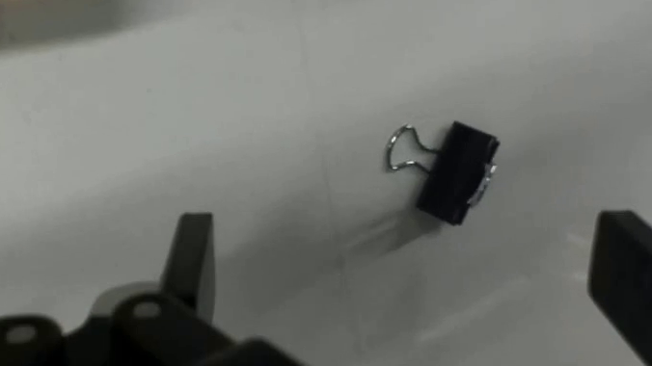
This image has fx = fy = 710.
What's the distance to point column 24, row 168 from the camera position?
17.1 centimeters
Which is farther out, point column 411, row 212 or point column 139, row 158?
point column 411, row 212
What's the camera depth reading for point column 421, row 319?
26.5 centimeters
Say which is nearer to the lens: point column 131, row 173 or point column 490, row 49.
point column 131, row 173
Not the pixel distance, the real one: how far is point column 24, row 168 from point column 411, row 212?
12.9 centimeters
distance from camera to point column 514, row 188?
27.0 centimeters
